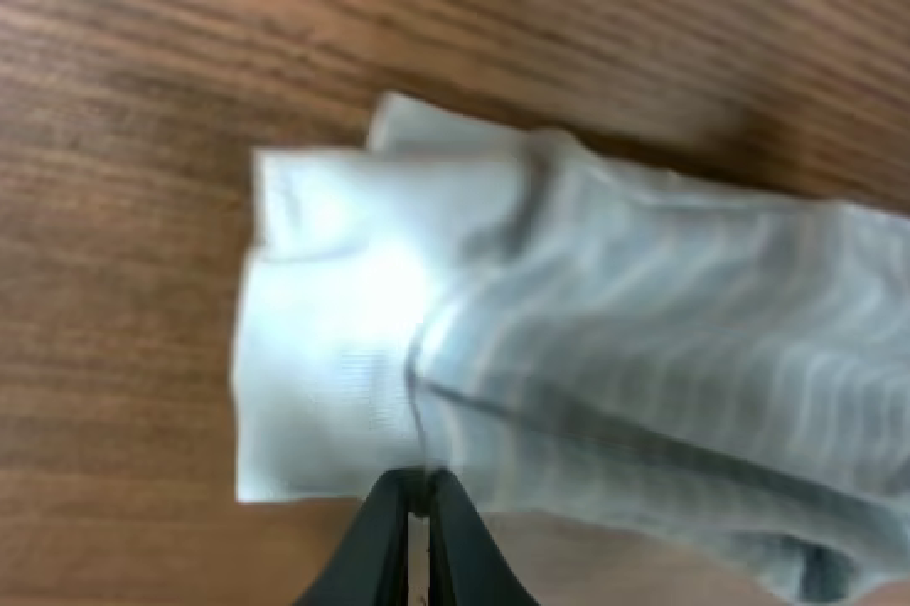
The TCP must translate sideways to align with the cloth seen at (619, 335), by 42mm to the right.
